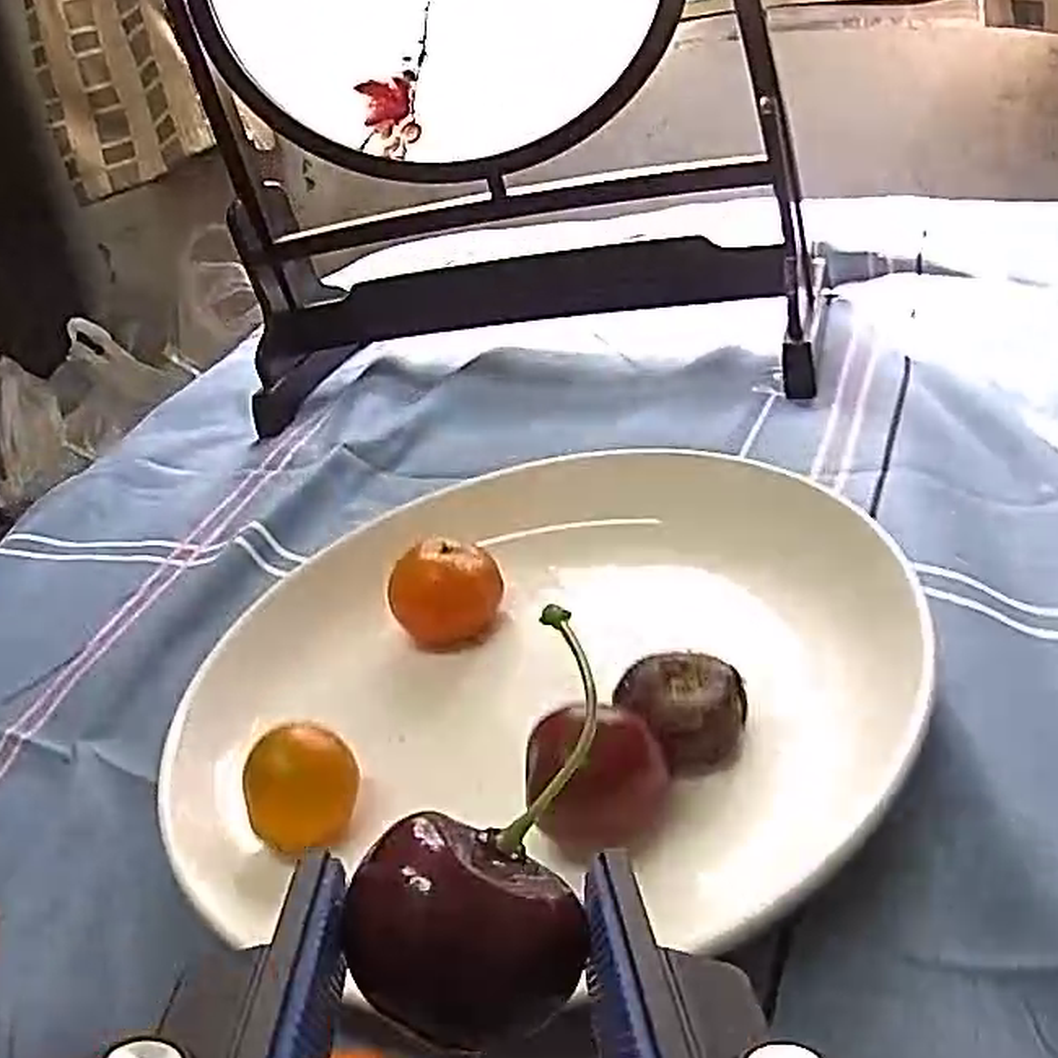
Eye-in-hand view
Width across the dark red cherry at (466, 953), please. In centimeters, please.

2.8

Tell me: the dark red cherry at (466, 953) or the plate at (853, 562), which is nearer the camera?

dark red cherry

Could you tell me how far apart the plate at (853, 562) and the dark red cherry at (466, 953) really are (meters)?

0.257

